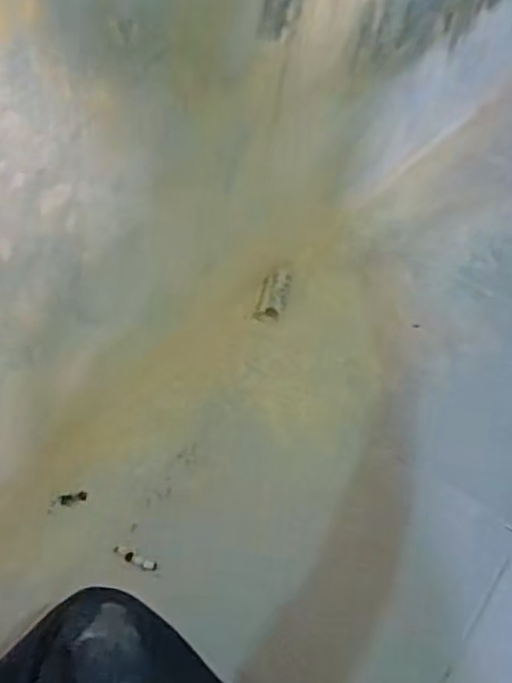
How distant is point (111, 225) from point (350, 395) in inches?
17.99

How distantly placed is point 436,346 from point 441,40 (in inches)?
20.69

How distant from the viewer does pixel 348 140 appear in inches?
42.57

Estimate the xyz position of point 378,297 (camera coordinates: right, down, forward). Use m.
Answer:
(0.200, -0.071, 1.092)

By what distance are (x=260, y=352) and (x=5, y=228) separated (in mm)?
500

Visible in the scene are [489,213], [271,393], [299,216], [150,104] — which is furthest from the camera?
[489,213]

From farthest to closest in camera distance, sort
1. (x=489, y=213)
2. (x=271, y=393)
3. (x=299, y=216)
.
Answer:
(x=489, y=213), (x=299, y=216), (x=271, y=393)

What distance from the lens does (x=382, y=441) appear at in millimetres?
915

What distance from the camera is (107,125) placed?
2.013 feet

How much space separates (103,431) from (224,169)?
1.224 feet

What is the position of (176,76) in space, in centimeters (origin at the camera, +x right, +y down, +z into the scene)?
(-8.0, -26.0, 65.8)

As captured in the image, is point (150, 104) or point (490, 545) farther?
point (490, 545)

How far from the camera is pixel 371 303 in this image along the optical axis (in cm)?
108.1

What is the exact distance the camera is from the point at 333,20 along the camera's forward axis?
85.4 cm

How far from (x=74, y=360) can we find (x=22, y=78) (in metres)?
0.33

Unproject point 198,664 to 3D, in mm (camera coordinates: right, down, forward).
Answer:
(-51, 288, 567)

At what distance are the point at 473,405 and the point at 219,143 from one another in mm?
525

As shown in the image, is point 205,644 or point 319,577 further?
point 319,577

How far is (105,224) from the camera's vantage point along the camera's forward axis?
2.223 feet

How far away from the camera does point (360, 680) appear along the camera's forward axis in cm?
70.7

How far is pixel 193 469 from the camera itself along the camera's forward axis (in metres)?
0.86

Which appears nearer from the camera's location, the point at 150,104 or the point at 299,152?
the point at 150,104

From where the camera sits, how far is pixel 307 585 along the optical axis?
0.77 m
